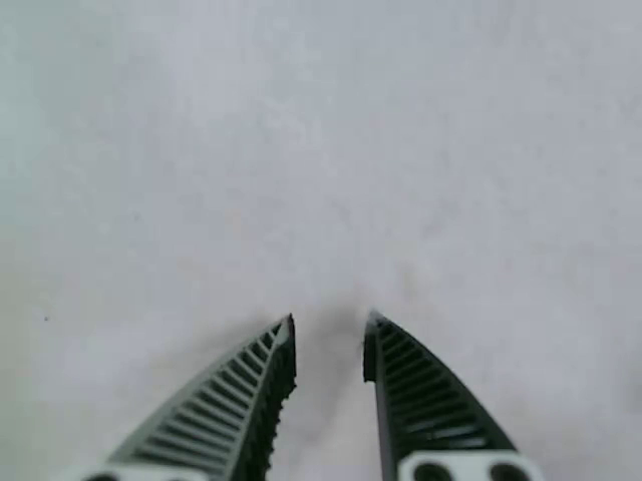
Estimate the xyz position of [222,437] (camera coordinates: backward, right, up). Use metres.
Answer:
(-0.087, -0.019, -0.038)

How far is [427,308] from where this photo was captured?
145 mm

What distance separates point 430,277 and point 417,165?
0.035m

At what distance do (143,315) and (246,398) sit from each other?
63 mm

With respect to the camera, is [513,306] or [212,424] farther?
[513,306]

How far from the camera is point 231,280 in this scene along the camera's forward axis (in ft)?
0.470

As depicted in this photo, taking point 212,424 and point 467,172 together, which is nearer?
point 212,424

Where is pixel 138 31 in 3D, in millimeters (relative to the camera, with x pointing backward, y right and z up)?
(-137, -55, 63)

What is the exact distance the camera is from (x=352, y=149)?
140mm

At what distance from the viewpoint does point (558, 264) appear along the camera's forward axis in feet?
0.473

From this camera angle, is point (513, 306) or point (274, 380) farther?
point (513, 306)

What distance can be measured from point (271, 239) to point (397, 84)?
61 mm

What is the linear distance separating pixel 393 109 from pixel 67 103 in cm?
9.9

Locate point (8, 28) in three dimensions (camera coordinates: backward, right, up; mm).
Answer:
(-135, -93, 64)

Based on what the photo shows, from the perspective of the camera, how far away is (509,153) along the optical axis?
5.54 inches

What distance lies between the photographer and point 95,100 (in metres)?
0.138

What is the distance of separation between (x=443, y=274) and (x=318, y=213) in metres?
0.044

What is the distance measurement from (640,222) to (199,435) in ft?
0.464

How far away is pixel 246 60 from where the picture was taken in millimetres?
138

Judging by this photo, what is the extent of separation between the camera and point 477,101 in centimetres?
13.9

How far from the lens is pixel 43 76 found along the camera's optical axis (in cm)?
13.7
